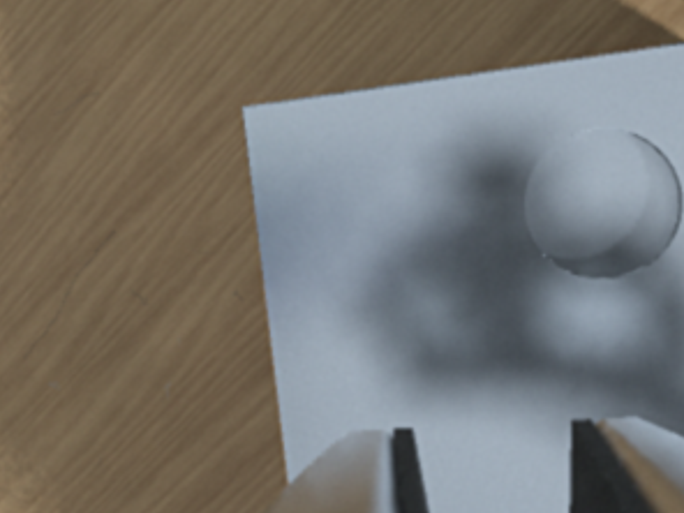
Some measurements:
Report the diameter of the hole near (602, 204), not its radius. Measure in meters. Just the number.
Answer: 0.03
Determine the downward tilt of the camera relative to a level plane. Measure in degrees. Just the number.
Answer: 78
